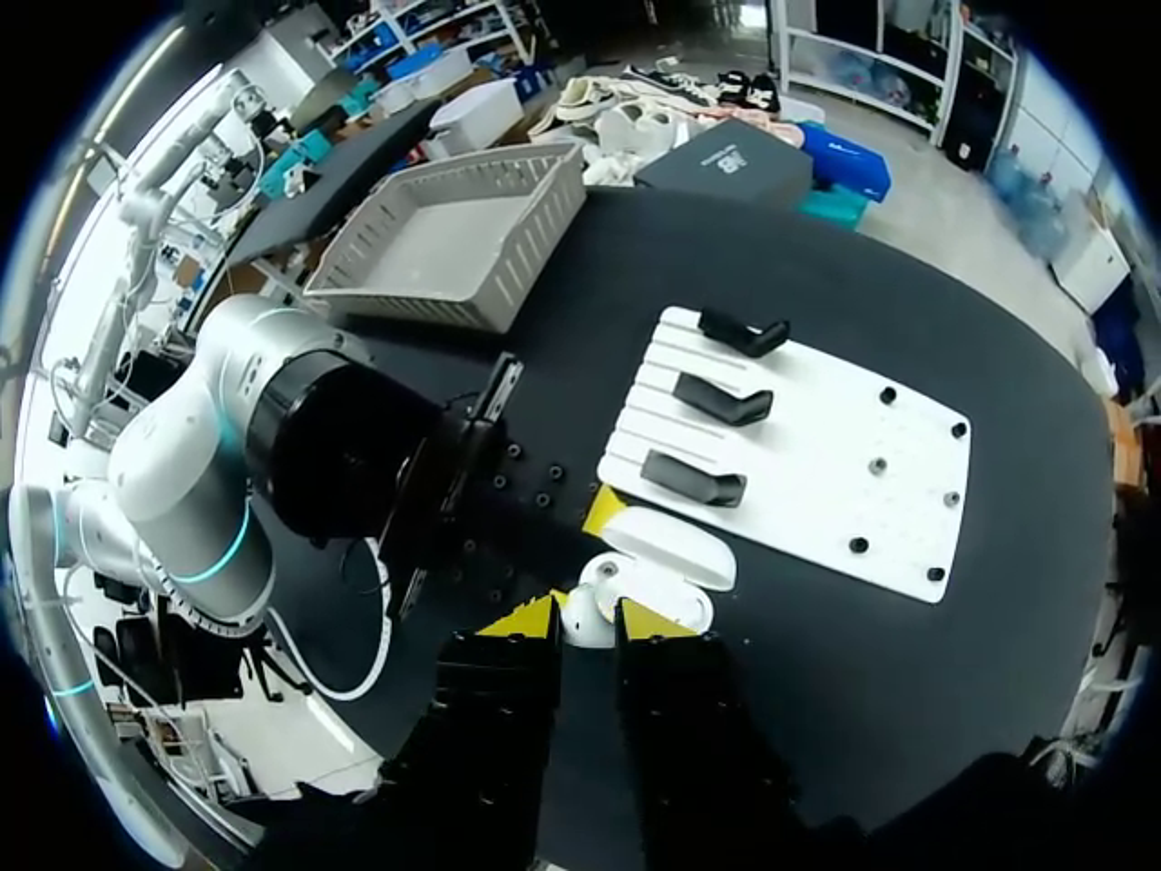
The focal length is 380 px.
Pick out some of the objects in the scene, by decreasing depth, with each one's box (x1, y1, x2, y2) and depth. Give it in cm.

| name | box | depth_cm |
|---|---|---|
| gray plastic basket | [305, 145, 586, 332] | 42.0 |
| black plastic handle | [698, 308, 791, 359] | 26.3 |
| black plastic handle | [673, 374, 773, 426] | 25.4 |
| white plastic board | [599, 307, 972, 604] | 23.1 |
| black plastic handle | [640, 450, 747, 508] | 22.7 |

